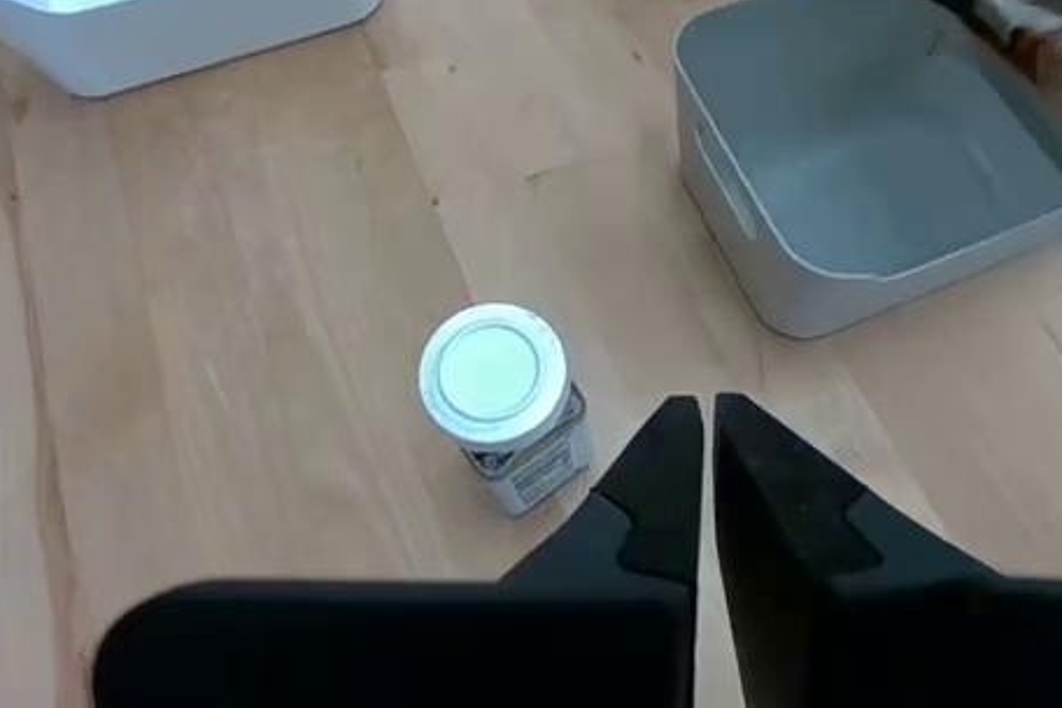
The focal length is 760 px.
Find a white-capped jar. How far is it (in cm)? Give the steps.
Location: (499, 394)
Edges: (454, 441), (564, 358)
Size in pixels = √((564 - 454)² + (441 - 358)²) = 138 px
Real size ≈ 4.0 cm
Depth = focal length × real size / size in pixels = 760 × 4.0 / 138 = 22.0 cm
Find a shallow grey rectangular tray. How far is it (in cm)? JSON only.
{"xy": [888, 171], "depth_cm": 38.2}
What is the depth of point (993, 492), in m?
0.316
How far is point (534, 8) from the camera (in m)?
0.430
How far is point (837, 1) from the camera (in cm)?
34.8
